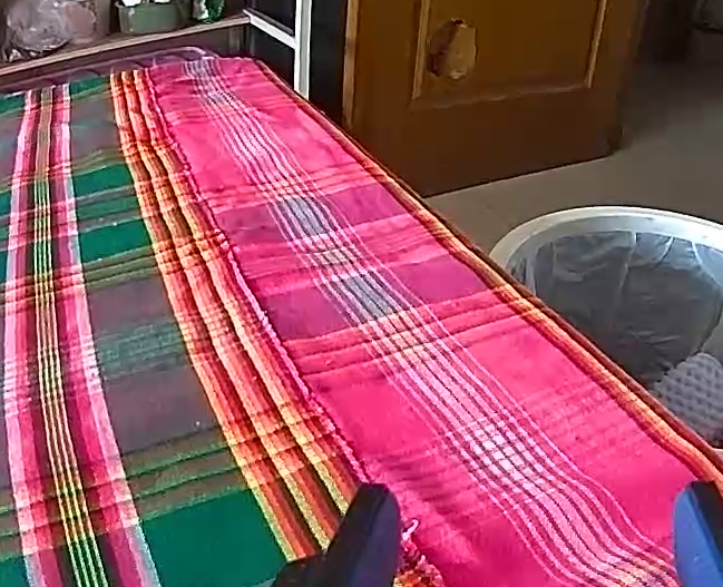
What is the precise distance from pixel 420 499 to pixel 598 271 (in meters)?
0.307

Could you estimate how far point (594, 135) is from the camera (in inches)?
64.16

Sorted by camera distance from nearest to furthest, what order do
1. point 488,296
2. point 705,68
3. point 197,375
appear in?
point 197,375, point 488,296, point 705,68

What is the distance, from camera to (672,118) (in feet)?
6.674

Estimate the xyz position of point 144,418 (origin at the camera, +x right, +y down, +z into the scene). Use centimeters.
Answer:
(-7.6, 4.1, 22.5)

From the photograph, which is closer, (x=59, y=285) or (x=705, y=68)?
(x=59, y=285)

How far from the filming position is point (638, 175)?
5.368 feet

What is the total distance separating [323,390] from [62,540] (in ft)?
0.334

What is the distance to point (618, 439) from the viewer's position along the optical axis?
215 millimetres

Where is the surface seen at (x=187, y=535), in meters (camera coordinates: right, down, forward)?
(-0.053, 0.068, 0.186)

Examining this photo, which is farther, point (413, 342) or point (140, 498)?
point (413, 342)

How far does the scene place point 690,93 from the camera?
7.659ft

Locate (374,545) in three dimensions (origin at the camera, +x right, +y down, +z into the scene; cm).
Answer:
(0.1, 3.8, 10.1)

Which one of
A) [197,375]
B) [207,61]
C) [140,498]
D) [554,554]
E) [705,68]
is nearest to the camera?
[554,554]

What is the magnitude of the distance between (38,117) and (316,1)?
0.884 metres

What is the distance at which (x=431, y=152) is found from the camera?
141.5 cm

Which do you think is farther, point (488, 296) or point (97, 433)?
point (488, 296)

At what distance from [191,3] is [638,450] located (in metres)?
1.253

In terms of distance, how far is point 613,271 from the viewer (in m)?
0.453

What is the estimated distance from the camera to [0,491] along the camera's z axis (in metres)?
0.196

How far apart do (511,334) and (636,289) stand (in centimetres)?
24.3

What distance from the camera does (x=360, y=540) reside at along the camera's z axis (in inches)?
3.91

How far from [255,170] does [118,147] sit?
10.4cm
